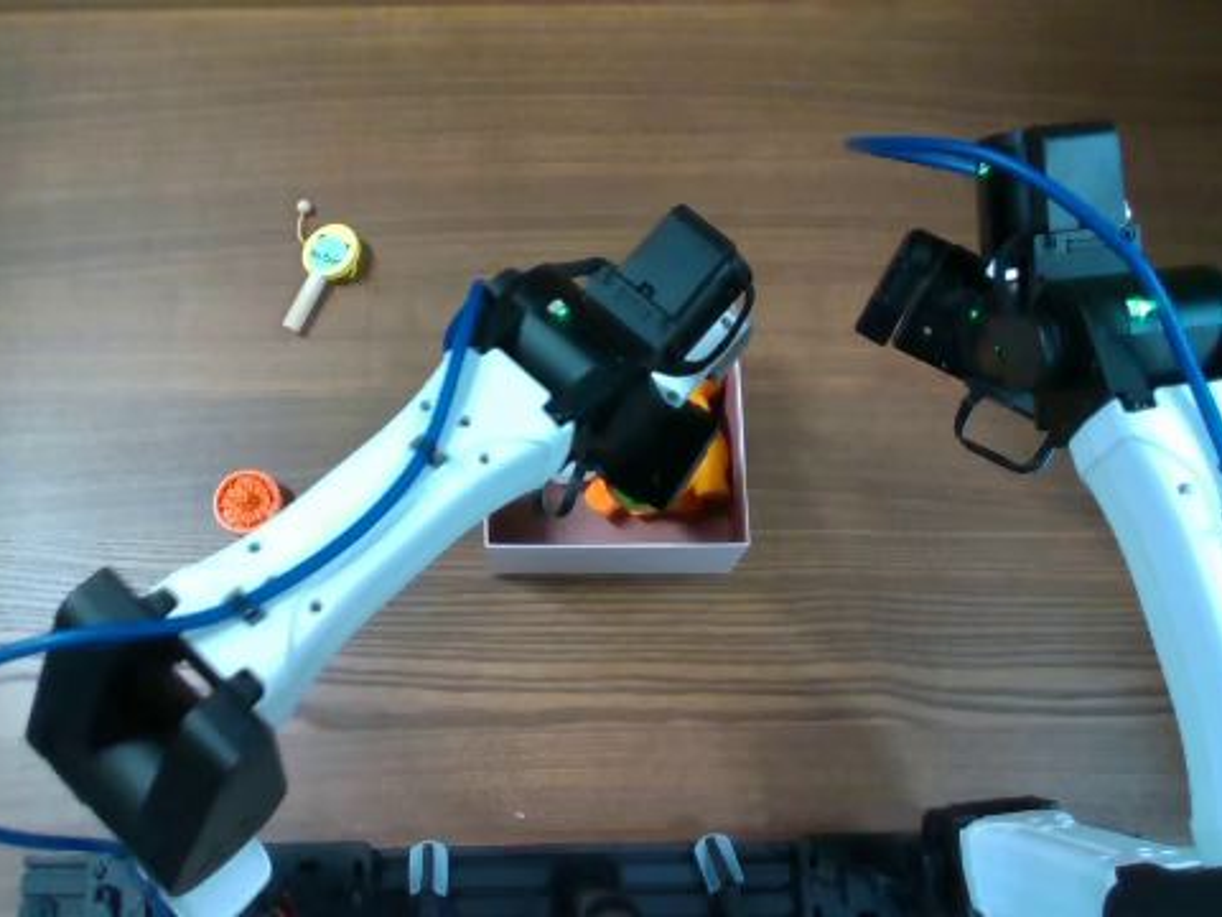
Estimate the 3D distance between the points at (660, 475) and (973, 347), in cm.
18.1
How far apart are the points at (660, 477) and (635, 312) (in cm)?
13.6
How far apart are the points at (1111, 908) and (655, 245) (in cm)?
34.9
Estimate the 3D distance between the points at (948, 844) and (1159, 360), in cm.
36.1
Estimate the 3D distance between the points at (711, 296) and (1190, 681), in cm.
26.7
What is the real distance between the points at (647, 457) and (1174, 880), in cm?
32.7
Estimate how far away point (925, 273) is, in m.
0.674
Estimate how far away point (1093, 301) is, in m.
0.475
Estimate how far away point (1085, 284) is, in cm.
48.3
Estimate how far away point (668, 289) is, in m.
0.553
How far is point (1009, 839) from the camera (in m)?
0.635
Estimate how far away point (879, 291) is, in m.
0.678
